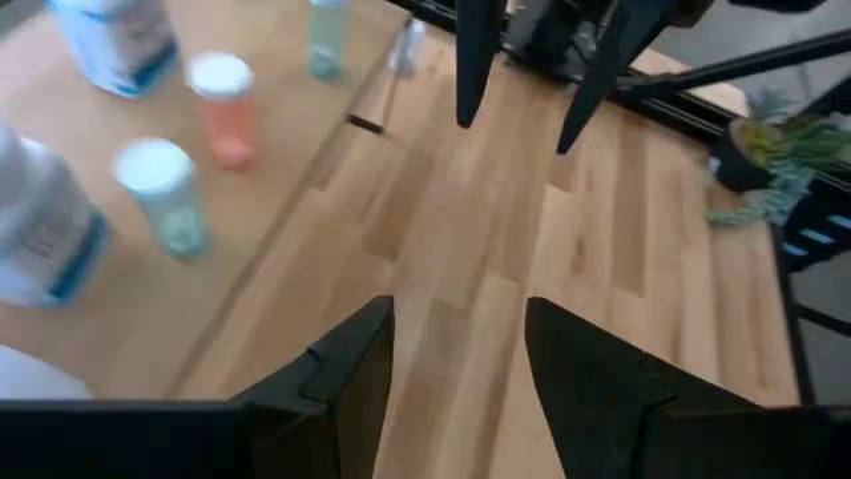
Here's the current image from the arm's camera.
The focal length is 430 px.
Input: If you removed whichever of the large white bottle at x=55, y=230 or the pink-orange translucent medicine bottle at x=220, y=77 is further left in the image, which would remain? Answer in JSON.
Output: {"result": "the pink-orange translucent medicine bottle"}
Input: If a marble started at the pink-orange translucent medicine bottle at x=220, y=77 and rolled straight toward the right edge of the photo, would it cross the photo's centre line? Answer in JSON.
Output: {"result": "yes"}
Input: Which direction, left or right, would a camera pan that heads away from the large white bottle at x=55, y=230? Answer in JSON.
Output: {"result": "right"}
